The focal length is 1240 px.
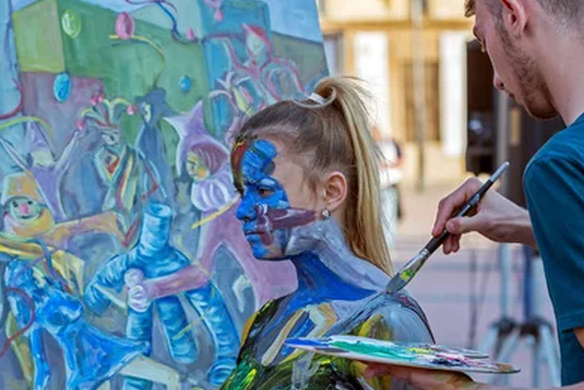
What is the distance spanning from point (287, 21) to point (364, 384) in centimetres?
99

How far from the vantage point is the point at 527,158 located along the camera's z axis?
17.1 ft

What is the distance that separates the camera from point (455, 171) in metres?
26.5

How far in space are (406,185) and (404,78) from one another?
2.61 metres

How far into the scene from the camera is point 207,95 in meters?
2.56

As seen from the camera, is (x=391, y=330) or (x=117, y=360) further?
(x=117, y=360)

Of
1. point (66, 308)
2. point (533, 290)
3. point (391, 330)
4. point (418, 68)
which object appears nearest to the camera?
point (391, 330)

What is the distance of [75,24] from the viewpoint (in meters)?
2.38

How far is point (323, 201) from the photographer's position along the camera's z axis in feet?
6.83

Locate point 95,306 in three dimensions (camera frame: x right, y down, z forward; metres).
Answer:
(-0.37, 0.21, 2.37)

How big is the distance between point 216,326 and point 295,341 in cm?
95

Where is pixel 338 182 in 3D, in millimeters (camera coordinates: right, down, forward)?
(78, -21, 2086)

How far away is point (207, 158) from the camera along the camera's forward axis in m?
2.54

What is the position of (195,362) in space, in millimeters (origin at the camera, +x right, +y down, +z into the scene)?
(-190, 332, 2473)

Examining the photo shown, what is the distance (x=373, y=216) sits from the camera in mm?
2123

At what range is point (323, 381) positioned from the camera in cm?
192

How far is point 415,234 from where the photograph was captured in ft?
49.8

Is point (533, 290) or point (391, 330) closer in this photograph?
point (391, 330)

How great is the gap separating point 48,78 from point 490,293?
27.8 ft

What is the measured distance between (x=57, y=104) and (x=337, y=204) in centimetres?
61

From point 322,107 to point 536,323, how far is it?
342cm

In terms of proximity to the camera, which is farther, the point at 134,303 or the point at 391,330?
the point at 134,303

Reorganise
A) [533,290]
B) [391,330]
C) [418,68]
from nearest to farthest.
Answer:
[391,330] < [533,290] < [418,68]
